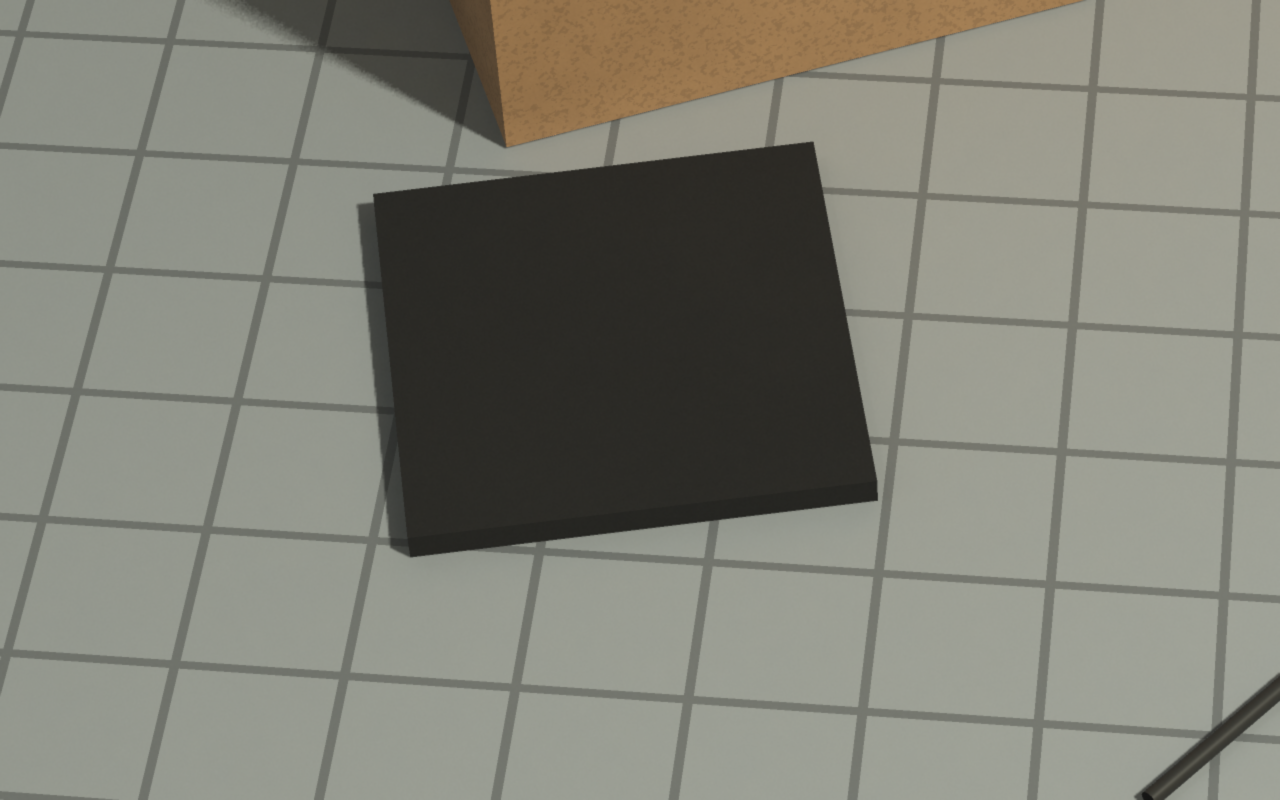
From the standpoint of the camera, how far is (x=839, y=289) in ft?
3.490

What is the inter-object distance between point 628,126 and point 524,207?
0.041m

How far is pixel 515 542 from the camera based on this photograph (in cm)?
102.8

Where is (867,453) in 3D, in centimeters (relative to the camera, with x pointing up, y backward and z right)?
(-1.2, -103.1, 5.1)

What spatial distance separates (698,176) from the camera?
3.575ft

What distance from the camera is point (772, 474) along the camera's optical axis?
1.029 meters

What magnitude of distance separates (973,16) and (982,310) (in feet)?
0.302

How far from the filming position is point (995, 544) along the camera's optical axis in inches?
40.22

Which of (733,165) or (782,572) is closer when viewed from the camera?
(782,572)

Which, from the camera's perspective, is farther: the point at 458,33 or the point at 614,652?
the point at 458,33

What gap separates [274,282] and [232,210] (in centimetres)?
2.6

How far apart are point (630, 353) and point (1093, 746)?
149 mm

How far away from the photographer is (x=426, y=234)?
1.082m

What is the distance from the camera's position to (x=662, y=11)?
1.089 meters

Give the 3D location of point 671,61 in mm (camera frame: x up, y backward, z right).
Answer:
(82, -1103, 8)

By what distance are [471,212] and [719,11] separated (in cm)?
7.7

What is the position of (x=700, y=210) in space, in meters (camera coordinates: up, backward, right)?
(0.045, -1.082, 0.014)

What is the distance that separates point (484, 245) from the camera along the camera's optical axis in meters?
1.079

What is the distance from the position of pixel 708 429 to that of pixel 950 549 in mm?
63

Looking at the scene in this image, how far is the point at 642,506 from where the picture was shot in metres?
1.025

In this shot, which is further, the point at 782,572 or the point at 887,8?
the point at 887,8
